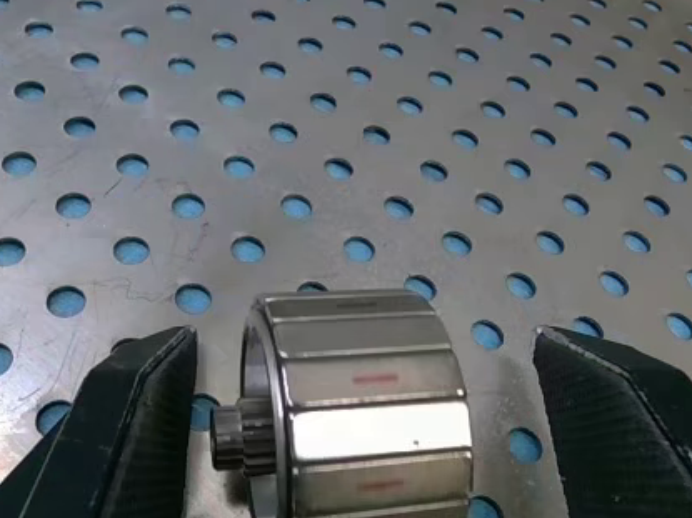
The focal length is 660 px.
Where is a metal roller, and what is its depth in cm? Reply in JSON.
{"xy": [347, 428], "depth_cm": 8.2}
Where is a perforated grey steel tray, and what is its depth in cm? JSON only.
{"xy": [75, 112], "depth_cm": 14.6}
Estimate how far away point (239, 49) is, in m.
0.17
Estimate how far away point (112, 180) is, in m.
0.14
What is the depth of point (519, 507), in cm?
10.9
